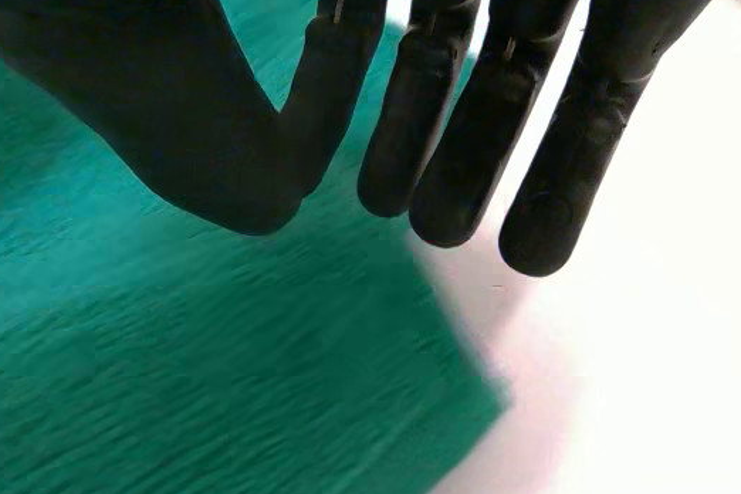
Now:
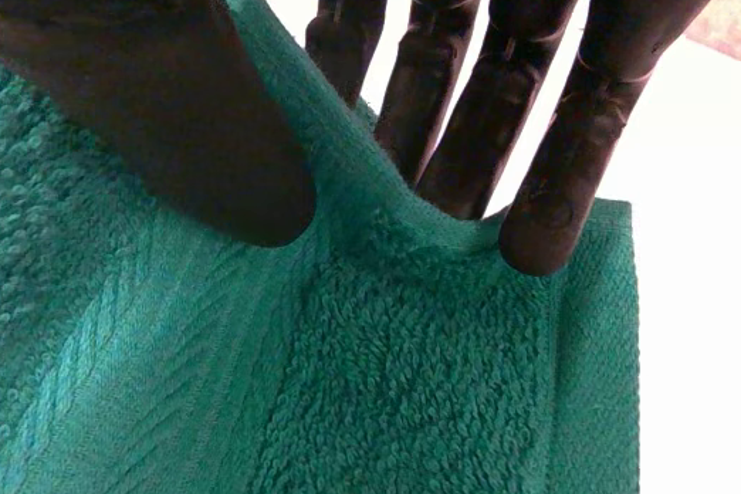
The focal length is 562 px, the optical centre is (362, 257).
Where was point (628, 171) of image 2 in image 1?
[687, 193]
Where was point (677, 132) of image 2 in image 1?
out of view
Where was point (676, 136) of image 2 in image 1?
out of view
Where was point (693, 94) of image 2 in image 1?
out of view
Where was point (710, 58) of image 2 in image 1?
out of view
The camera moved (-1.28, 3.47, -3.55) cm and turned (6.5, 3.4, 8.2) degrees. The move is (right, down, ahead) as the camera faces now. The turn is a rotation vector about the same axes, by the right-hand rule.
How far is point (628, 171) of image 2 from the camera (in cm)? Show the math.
Same point in image 1: (687, 193)
Lens distortion: small
Without the rotation = (687, 193) rotated by (-6.5, -3.4, -8.2) degrees = (634, 216)
Parallax in y = 216 − 171 = 45 px
Pixels from centre = 216 − 257 = -41 px
Depth = (focal length × move down − pixels from centre × move ahead) / parallax = (562 × 3.47 − (-41) × (-3.55)) / 45 = (1950.14 − 145.55) / 45 = 1804.59 / 45 = 40.1 cm
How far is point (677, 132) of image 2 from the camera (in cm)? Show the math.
Same point in image 1: out of view, so can't triangulate
Depth by eye ≈ 43.4 cm
